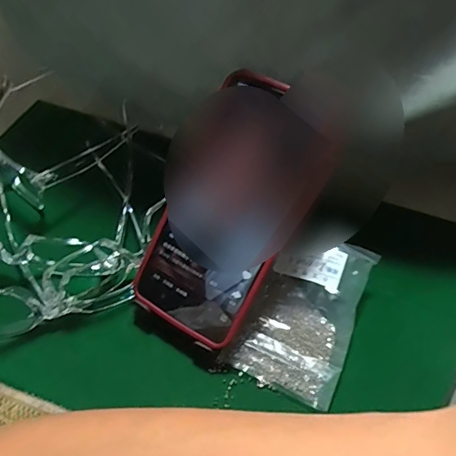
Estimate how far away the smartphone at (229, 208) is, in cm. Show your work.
Edges: (288, 85), (155, 314)
Physical size across the view ~ 17.5 cm
Apparent size = sqrt((288 - 155)**2 + (314 - 85)**2) = 265 px
Focal length ~ 460 px
Distance = focal length * physical size / apparent size = 460 * 17.5 / 265 = 30.4 cm
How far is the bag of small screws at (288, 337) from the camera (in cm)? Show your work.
Edges: (346, 243), (277, 390)
Physical size across the view ~ 11.3 cm
Apparent size = sqrt((346 - 277)**2 + (390 - 243)**2) = 162 px
Distance = focal length * physical size / apparent size = 460 * 11.3 / 162 = 32.1 cm
